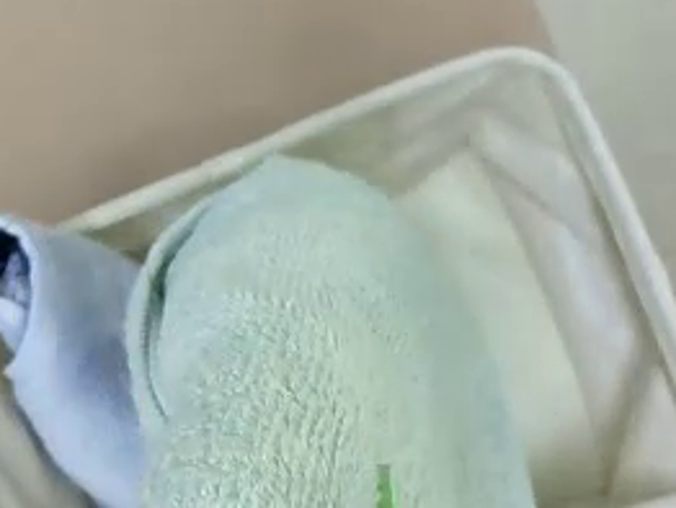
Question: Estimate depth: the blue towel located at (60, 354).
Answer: About 11 inches.

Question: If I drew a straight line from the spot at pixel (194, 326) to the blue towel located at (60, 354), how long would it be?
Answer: Estimated: 6 inches.

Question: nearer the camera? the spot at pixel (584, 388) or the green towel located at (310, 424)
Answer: Pretty sure it's the green towel located at (310, 424).

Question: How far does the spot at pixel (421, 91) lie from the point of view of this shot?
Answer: The spot at pixel (421, 91) sits about 14 inches away.

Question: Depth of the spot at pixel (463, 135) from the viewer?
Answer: Somewhere near 17 inches.

